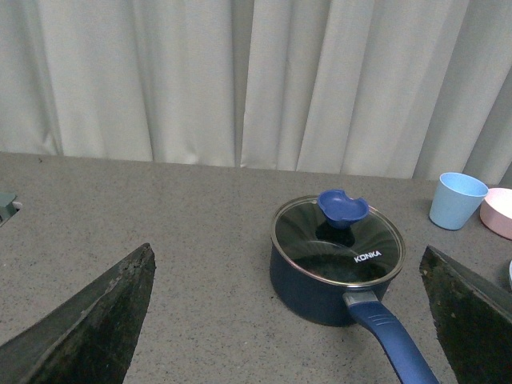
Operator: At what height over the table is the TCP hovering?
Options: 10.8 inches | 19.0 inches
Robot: 10.8 inches
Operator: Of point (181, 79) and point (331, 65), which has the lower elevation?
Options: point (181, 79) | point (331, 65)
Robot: point (181, 79)
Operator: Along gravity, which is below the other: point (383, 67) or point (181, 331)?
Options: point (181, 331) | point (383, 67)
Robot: point (181, 331)
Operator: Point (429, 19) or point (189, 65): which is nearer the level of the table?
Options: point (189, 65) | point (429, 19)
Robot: point (189, 65)
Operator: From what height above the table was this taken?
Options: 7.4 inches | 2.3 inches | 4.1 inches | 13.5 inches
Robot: 13.5 inches
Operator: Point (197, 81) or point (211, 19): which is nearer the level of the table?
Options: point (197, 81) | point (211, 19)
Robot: point (197, 81)
